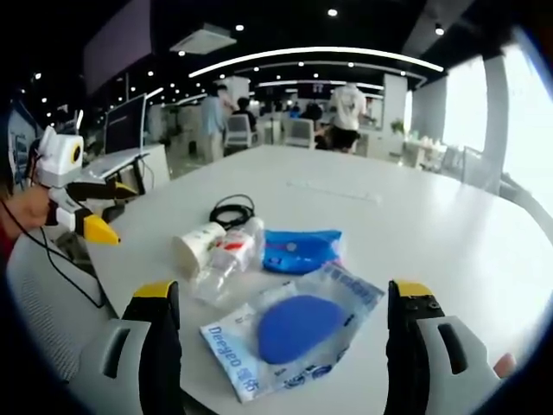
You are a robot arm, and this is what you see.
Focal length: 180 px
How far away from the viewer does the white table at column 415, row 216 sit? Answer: 41.2cm
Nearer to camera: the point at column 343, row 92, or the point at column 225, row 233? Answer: the point at column 225, row 233
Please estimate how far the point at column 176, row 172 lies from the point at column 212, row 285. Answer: 354.3cm
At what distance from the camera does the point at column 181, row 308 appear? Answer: 20.4cm
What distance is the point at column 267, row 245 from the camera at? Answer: 29.7cm
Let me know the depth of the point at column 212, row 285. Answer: 22.3cm
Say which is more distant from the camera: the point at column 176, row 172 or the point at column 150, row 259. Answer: the point at column 176, row 172
